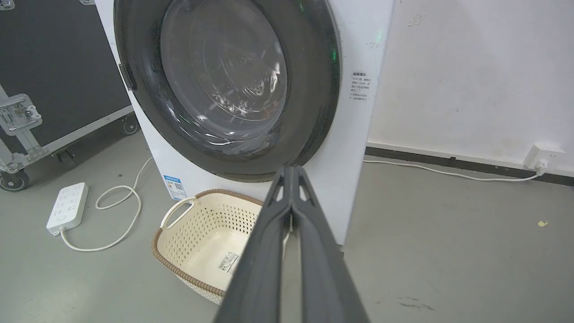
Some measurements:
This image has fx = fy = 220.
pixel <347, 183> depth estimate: 49 cm
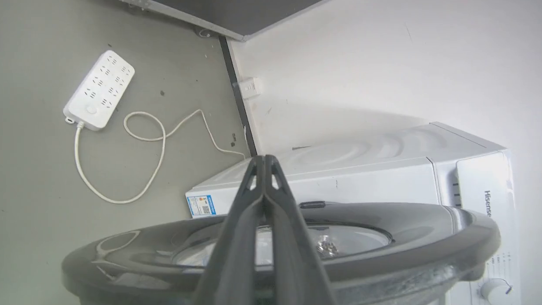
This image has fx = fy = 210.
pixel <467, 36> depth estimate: 74 cm
